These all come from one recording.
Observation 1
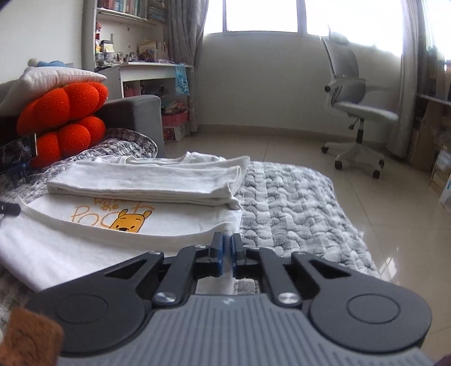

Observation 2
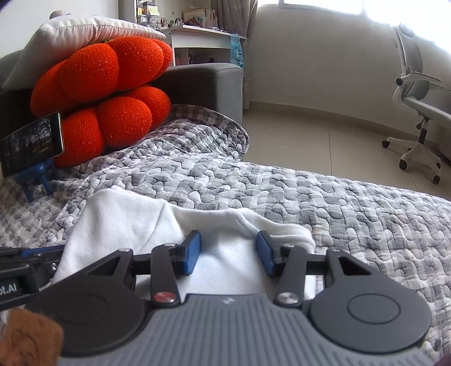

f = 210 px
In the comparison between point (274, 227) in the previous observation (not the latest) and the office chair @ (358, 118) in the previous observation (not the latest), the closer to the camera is point (274, 227) in the previous observation (not the latest).
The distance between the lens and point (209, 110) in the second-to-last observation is 2.13 meters.
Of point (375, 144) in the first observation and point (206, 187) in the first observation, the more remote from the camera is point (375, 144) in the first observation.
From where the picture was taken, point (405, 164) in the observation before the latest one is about 1.49 meters away.
